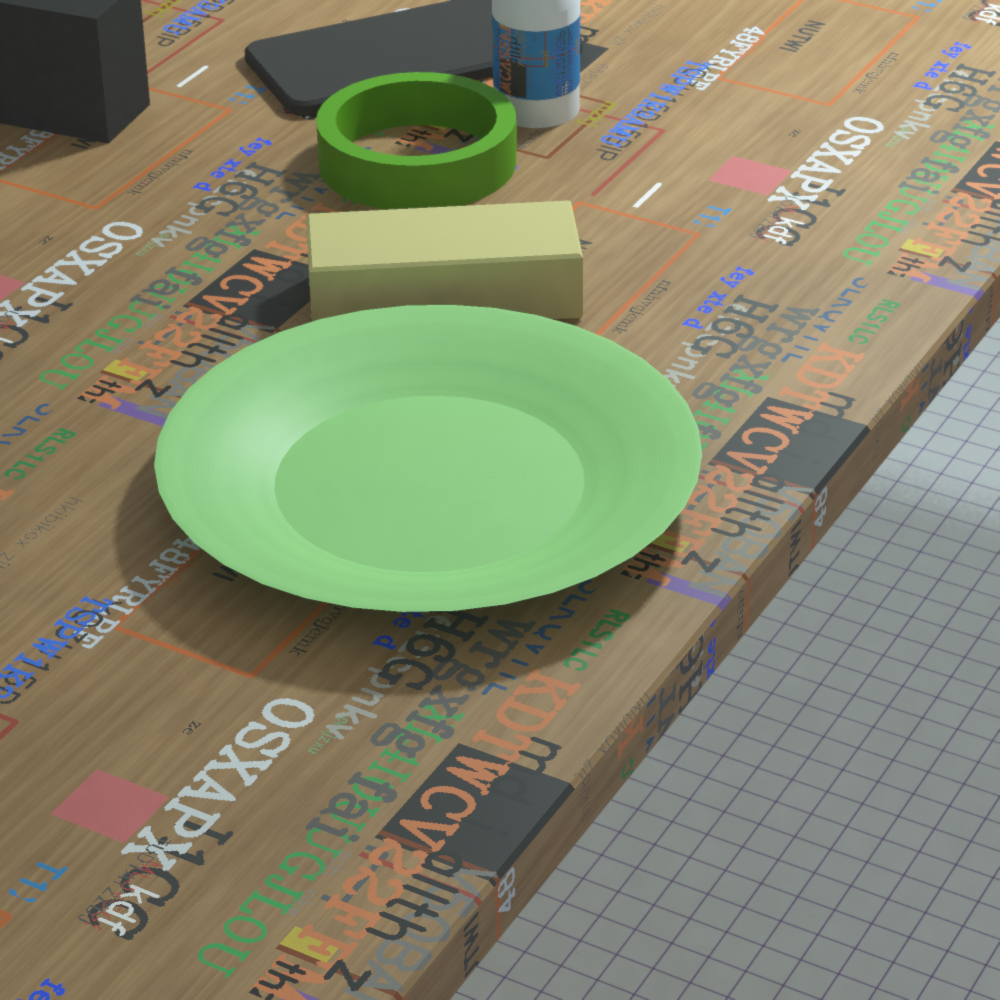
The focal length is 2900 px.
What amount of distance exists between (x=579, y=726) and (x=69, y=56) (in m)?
0.51

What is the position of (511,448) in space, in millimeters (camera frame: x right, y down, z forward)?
(5, -21, 1169)

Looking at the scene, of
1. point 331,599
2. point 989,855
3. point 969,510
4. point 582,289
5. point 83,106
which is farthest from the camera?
point 969,510

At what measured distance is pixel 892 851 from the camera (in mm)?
2174

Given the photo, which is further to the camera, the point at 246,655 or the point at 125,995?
the point at 246,655

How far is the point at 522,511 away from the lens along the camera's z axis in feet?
3.72

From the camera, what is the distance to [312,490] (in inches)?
45.14

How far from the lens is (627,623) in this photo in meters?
1.08

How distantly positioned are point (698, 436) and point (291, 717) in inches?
8.44

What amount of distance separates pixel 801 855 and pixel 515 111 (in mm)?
921

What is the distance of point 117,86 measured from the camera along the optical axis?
1.39 metres

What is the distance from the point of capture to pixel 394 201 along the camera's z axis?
1.34m

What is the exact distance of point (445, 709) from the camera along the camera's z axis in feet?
3.41

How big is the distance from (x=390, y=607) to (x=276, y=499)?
10.5 cm

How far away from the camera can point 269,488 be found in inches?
45.15

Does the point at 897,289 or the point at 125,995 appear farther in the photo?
the point at 897,289

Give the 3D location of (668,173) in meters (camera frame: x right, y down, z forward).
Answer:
(0.079, -0.154, 1.365)

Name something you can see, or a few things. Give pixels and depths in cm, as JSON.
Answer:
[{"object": "block", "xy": [447, 259], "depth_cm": 123.6}, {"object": "plate", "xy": [428, 458], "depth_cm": 116.4}]
